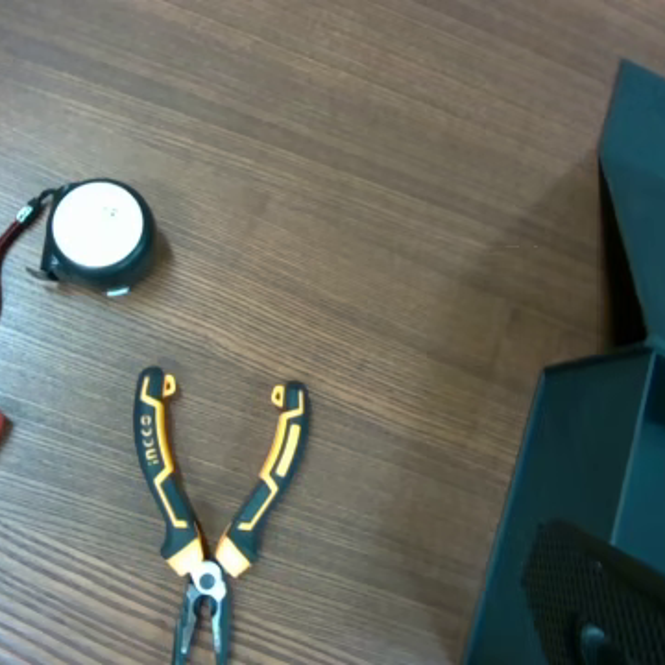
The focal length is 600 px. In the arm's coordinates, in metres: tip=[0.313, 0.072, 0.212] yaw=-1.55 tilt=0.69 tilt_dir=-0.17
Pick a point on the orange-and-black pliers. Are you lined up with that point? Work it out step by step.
Orange-and-black pliers: pixel (185, 551)
Going straight down, the gripper lands at: (182, 491)
Offset right in the image ≈ 0.002 m
Offset up in the image ≈ -0.028 m
Image right, in the arm's axes = (cos(yaw), sin(yaw)) = (cos(-1.55), sin(-1.55)) = (0.021, -1.000)
Image up, in the arm's axes = (-sin(yaw), cos(yaw)) = (1.000, 0.021)
Move = offset right × image right + offset up × image up = 0.002 × (0.021, -1.000) + (-0.028) × (1.000, 0.021) = (-0.028, -0.003) m
New position = tip + move = (0.313, 0.072) + (-0.028, -0.003) = (0.285, 0.069) m
Distance to move = √((-0.028)² + (-0.003)²) = 0.028 m
Lined up (within 0.02 m)? 0.028 ≥ 0.02, so no
